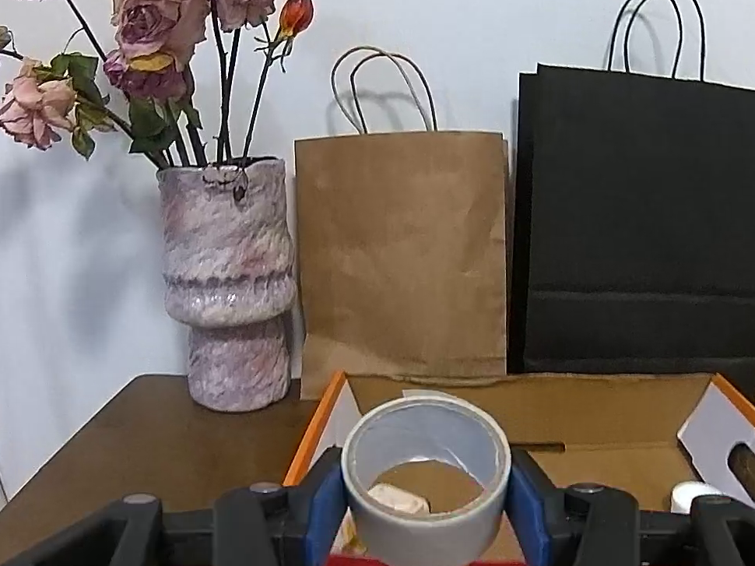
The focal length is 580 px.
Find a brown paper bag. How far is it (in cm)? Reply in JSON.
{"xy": [399, 216], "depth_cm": 55.5}
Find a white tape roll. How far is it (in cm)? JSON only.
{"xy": [421, 427], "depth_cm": 16.1}
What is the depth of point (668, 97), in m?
0.47
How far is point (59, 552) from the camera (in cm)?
7.4
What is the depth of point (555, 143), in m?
0.48
